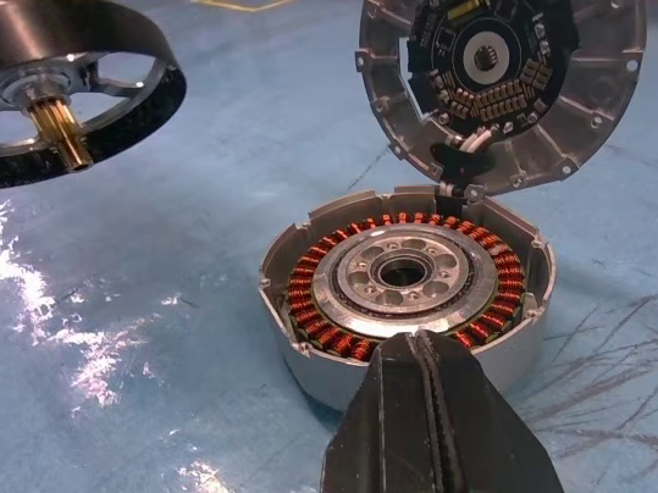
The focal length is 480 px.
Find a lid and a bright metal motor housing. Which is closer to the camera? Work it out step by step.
Lid: pixel (510, 90), depth ≈ 16.0 cm
Bright metal motor housing: pixel (326, 377), depth ≈ 13.5 cm
Comparison: 13.5 < 16.0
Answer: bright metal motor housing
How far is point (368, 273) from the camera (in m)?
0.161
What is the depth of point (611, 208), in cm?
22.4
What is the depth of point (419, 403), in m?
0.075
